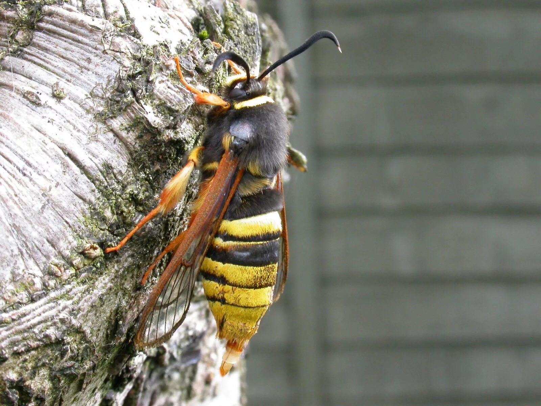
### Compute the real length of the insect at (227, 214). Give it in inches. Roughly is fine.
Approx. 1 inch

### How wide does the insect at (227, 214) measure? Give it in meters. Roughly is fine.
Approx. 0.01 meters

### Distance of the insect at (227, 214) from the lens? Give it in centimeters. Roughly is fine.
Approx. 7 centimeters

